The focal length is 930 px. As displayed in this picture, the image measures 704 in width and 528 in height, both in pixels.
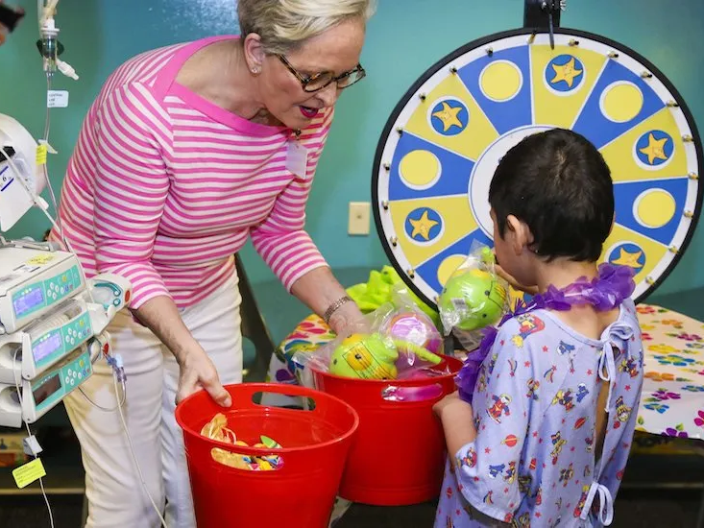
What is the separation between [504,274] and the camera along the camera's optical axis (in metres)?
1.85

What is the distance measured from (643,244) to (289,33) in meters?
1.00

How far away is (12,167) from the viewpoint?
1.38m

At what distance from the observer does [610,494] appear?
65.7 inches

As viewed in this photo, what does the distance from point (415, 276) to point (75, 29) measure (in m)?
1.44

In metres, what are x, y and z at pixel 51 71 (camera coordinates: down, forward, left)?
(-0.33, 1.59, 0.51)

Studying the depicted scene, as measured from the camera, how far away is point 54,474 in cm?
274

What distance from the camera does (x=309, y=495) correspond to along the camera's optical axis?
1.39 m

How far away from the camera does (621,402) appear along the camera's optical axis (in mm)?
1604

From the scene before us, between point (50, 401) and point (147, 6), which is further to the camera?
point (147, 6)

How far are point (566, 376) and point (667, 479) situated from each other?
161cm

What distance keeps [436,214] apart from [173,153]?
2.22ft

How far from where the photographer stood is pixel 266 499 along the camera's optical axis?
1.37 meters

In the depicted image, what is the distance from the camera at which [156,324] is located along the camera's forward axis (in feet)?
5.06

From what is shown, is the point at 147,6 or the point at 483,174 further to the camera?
the point at 147,6

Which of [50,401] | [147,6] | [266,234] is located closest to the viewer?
[50,401]

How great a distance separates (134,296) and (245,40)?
1.51ft

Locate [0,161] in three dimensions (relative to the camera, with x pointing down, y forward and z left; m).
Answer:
(-0.15, 1.37, 0.52)

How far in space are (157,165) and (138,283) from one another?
0.20m

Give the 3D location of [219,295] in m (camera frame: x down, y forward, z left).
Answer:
(0.06, 1.85, 0.26)

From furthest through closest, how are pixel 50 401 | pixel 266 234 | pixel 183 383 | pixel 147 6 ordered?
pixel 147 6, pixel 266 234, pixel 183 383, pixel 50 401

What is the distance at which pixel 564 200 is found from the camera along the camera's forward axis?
149 cm
